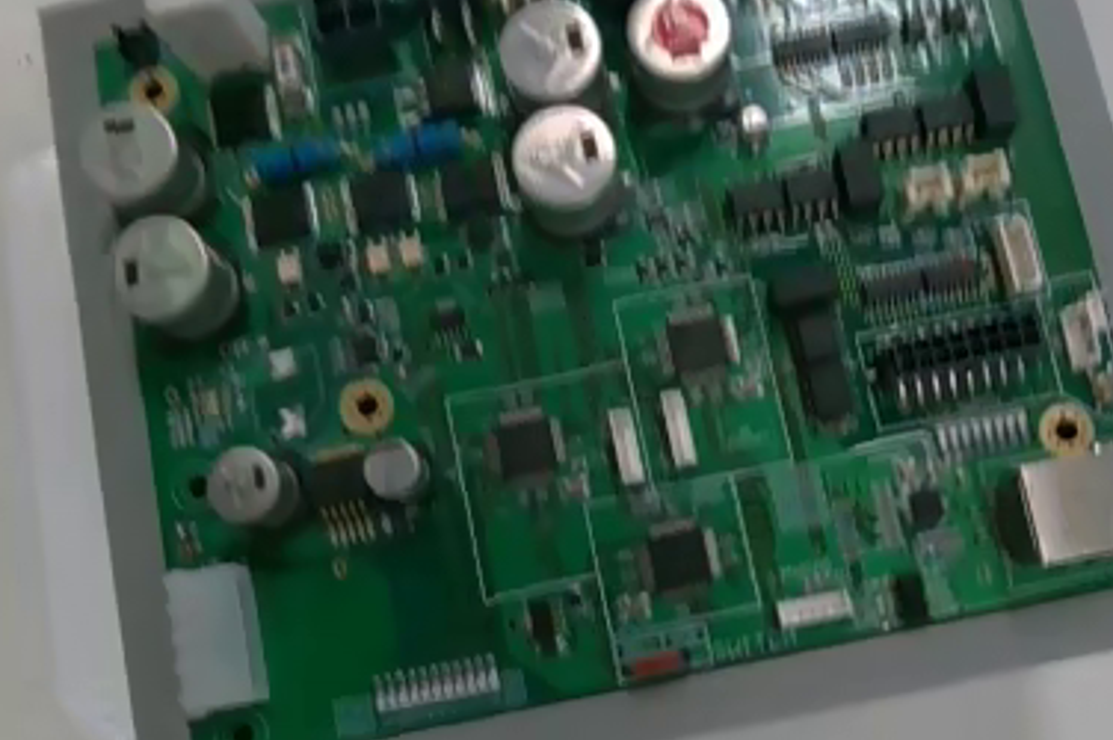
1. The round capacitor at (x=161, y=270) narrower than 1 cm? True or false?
False.
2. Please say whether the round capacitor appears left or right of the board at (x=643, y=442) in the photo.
left
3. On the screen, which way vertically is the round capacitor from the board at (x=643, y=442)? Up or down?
up
